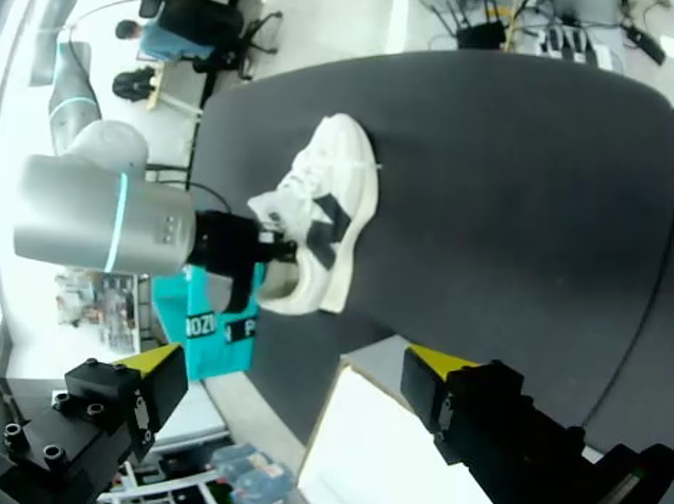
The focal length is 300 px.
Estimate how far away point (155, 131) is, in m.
2.826
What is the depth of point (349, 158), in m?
0.374
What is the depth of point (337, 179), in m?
0.378
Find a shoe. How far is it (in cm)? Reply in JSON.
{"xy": [331, 191], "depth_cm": 38.2}
